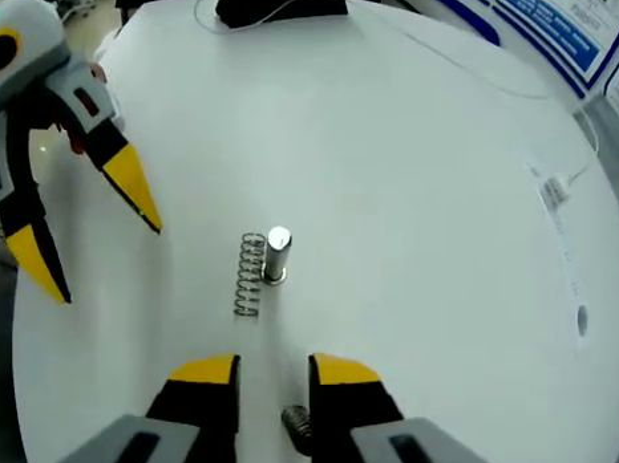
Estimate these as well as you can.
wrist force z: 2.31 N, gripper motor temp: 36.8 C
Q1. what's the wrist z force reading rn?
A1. The wrist z force is reading 2.31 N.

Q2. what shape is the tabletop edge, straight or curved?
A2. The tabletop has a curved, rounded edge.

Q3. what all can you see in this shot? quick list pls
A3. A white table with a coil spring, a shiny metal pin, a dark threaded-looking part, a thin white cable, a blue and white sign, and yellow-tipped gripper fingers.

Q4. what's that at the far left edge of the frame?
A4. another gripper with yellow-tipped fingers

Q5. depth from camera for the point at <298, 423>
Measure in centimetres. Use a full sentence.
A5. From the lens, the point at <298, 423> is about 11.6 centimetres away.

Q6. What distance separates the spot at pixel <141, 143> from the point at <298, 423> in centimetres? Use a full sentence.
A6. In the real scene, the spot at pixel <141, 143> and the point at <298, 423> are separated by 24.3 centimetres, point to point.

